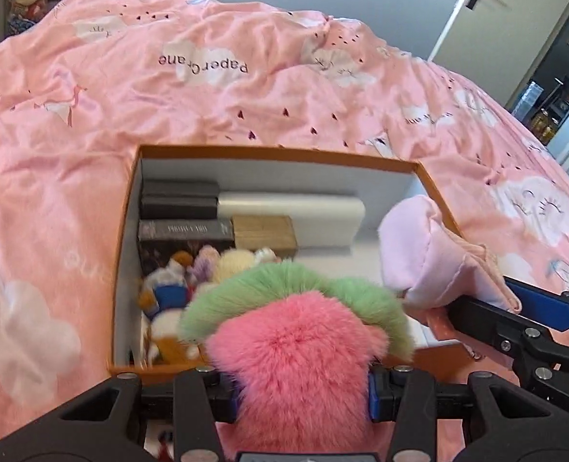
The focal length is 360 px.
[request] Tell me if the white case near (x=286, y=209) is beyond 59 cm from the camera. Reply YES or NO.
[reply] NO
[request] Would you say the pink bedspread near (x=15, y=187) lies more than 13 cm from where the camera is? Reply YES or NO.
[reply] YES
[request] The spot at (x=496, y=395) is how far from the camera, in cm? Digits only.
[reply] 7.7
